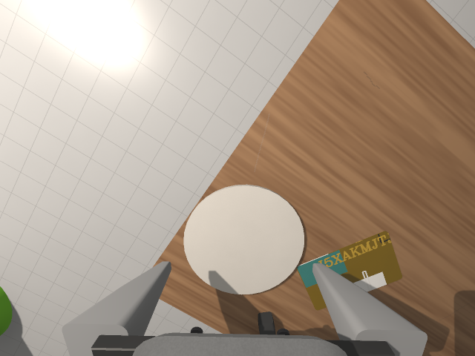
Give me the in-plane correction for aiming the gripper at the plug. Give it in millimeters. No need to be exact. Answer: 23 millimeters to the right / 80 millimeters down
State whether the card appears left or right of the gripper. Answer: Right
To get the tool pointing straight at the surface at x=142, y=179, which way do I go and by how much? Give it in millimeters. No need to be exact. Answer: 81 millimeters to the left / 51 millimeters up
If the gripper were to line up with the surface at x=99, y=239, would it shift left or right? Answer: Left
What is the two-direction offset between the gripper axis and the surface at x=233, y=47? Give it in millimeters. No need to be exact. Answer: 7 millimeters to the left / 148 millimeters up
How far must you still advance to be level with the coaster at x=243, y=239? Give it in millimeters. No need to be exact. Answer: 35 millimeters
